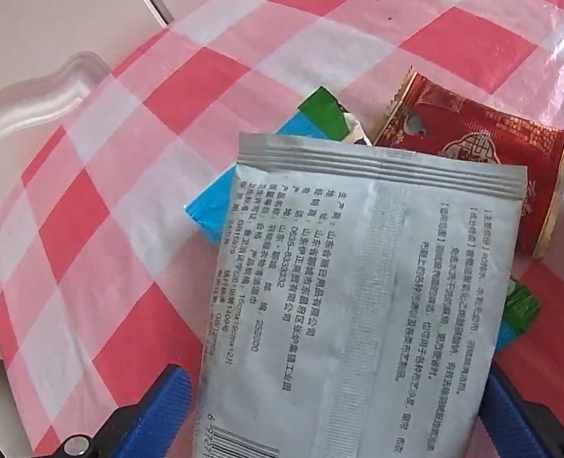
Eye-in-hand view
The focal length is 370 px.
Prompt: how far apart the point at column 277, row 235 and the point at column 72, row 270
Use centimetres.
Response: The distance is about 14.3 cm.

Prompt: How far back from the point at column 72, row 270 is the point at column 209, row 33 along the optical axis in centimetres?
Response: The point at column 209, row 33 is 4.4 cm farther back.

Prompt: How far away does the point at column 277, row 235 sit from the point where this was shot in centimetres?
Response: Its depth is about 11.2 cm.

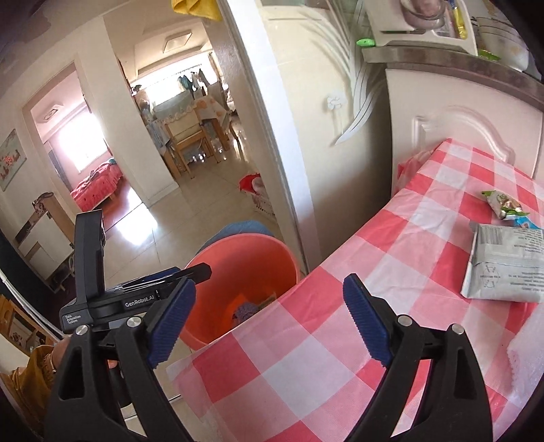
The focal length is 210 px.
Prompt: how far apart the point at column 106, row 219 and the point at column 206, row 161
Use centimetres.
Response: The distance is about 169.5 cm.

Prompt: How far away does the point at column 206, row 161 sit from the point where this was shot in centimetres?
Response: Its depth is about 245.7 cm.

